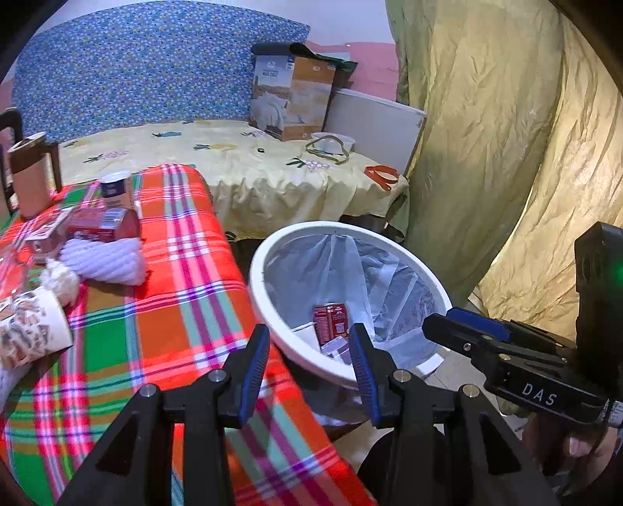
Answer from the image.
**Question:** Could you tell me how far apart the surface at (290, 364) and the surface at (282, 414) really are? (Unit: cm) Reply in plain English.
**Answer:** The vector from the surface at (290, 364) to the surface at (282, 414) has a length of 5.5 centimetres.

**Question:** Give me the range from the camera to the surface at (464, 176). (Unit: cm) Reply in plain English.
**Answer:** In camera coordinates, the surface at (464, 176) has a depth of 74.0 centimetres.

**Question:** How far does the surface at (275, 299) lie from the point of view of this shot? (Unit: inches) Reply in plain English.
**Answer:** In camera coordinates, the surface at (275, 299) has a depth of 11.8 inches.

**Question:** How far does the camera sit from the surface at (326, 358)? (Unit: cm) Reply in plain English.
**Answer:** From where the picture was taken, the surface at (326, 358) is about 17.3 centimetres away.

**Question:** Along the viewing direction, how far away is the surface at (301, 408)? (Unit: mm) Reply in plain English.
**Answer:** Along the camera's viewing axis, the surface at (301, 408) is 145 millimetres out.

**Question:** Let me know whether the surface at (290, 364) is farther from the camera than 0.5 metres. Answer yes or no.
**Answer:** no

